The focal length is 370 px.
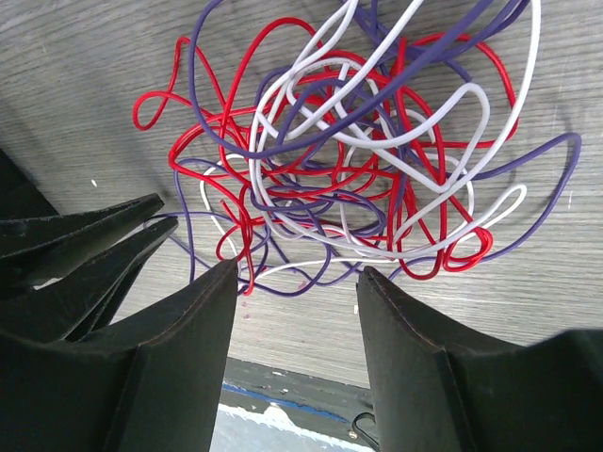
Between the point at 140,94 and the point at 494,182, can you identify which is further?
the point at 140,94

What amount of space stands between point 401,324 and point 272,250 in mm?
135

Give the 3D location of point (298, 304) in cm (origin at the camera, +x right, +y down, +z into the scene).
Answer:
(-0.3, 5.2, 24.2)

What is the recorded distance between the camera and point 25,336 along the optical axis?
0.393ft

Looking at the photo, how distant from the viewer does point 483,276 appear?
6.74 inches

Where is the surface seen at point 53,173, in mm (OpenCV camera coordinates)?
(-169, -35, 248)

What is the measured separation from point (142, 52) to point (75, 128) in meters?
0.080

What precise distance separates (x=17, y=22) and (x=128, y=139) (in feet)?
0.229

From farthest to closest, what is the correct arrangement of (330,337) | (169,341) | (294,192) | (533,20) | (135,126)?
(330,337)
(135,126)
(294,192)
(533,20)
(169,341)

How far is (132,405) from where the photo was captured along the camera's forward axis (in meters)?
0.061

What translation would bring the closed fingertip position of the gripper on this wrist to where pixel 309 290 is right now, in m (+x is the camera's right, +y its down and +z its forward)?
(0.007, 0.022, 0.078)

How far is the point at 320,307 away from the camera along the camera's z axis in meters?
0.234

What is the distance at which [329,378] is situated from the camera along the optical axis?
29.2 centimetres

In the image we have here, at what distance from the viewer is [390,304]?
9.9cm

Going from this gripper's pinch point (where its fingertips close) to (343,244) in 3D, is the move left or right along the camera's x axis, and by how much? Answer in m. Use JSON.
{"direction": "right", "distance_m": 0.020}

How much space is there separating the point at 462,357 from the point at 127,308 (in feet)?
1.175

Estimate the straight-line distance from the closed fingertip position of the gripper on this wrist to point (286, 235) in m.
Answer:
0.047

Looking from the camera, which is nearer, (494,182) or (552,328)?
(494,182)

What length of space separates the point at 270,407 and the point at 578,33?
37.3 cm

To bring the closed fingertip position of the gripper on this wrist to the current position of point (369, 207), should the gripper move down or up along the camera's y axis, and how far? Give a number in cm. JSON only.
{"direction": "up", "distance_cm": 2.6}

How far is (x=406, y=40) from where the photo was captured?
0.120 meters

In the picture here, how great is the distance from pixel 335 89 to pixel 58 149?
0.657 ft

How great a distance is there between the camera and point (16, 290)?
0.155 metres

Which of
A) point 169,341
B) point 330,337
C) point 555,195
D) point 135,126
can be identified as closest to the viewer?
point 169,341

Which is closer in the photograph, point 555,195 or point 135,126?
point 555,195

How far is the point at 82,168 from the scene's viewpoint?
23.1 cm

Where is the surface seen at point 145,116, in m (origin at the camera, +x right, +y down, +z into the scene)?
(-0.079, -0.055, 0.184)
